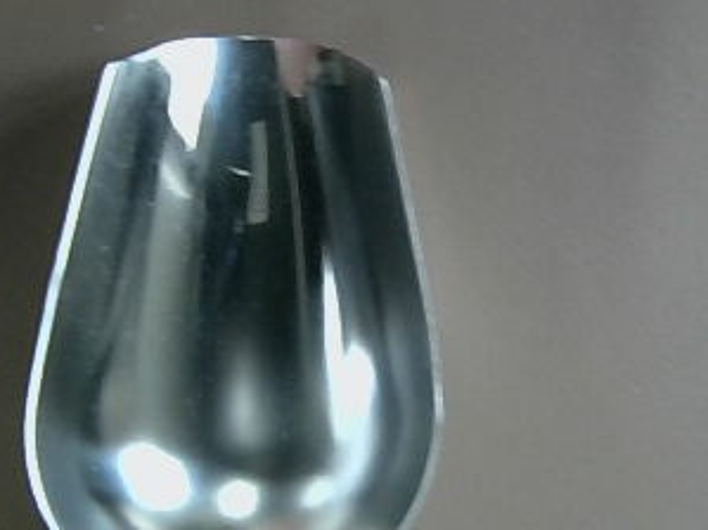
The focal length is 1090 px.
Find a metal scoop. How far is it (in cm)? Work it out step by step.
Position in the image: (233, 408)
Edge pixels: (26, 410), (421, 489)
Apparent size = √((421 - 26)² + (489 - 410)²) = 403 px
Physical size ≈ 9.5 cm
Depth = focal length · physical size / apparent size = 1090 · 9.5 / 403 = 25.7 cm
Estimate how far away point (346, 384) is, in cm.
27.3
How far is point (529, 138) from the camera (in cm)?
29.6
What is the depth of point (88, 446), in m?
0.262
